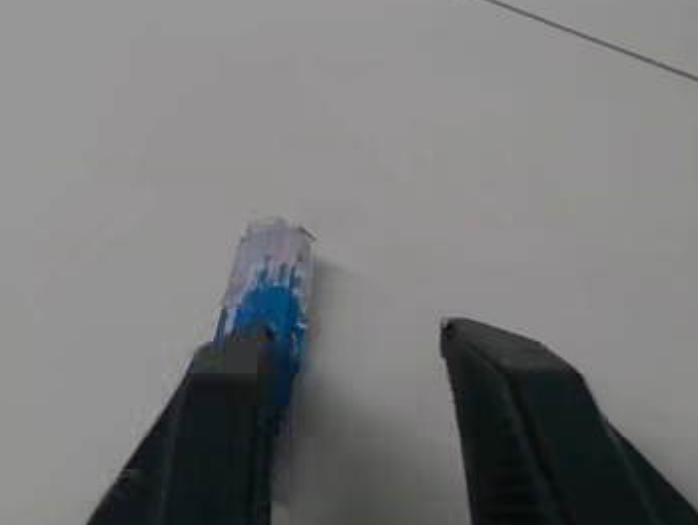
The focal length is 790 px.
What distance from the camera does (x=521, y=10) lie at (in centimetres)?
17.6

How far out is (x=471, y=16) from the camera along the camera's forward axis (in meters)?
0.175

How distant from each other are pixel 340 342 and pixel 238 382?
45 millimetres

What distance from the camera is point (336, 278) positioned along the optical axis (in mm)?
125

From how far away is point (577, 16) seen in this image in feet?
0.573

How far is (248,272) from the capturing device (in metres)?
0.115

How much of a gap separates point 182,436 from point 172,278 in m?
0.060

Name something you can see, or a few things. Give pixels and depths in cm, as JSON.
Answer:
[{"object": "plug", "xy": [264, 280], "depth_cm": 11.2}]

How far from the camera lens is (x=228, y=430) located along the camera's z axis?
6.8 centimetres

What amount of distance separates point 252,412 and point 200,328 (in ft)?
0.166

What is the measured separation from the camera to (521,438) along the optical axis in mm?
70

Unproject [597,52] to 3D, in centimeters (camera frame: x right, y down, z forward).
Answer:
(5.1, -4.3, 16.7)

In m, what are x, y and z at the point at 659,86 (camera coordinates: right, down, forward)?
(0.061, -0.035, 0.161)

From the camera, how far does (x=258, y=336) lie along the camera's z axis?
86mm
